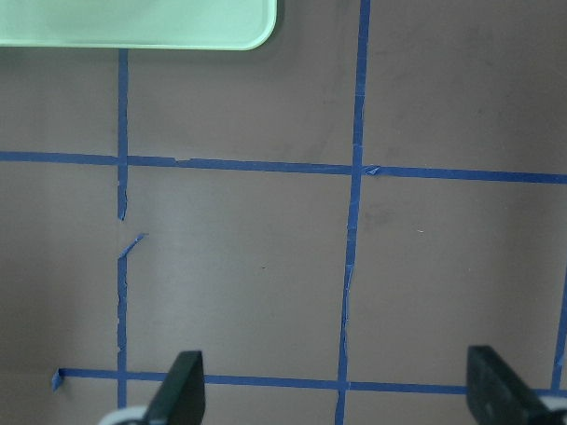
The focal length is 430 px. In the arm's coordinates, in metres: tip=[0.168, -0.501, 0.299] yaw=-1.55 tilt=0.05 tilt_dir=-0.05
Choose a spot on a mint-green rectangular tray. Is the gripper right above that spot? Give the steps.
Mint-green rectangular tray: at (137, 12)
Spot straight below the gripper: (313, 243)
Offset right in the picture ≈ -0.170 m
Offset up in the picture ≈ 0.239 m
Picture right, in the arm's axes = (cos(yaw), sin(yaw)) = (cos(-1.55), sin(-1.55)) = (0.021, -1.000)
Picture up, in the arm's axes = (-sin(yaw), cos(yaw)) = (1.000, 0.021)
Move = offset right * picture right + offset up * picture up = -0.170 * (0.021, -1.000) + 0.239 * (1.000, 0.021) = (0.235, 0.175) m
Goal = tip + move = (0.168, -0.501) + (0.235, 0.175) = (0.403, -0.326) m
Length of the move = sqrt(0.235^2 + 0.175^2) = 0.293 m
Lined up (within 0.02 m)? 0.293 >= 0.02, so no
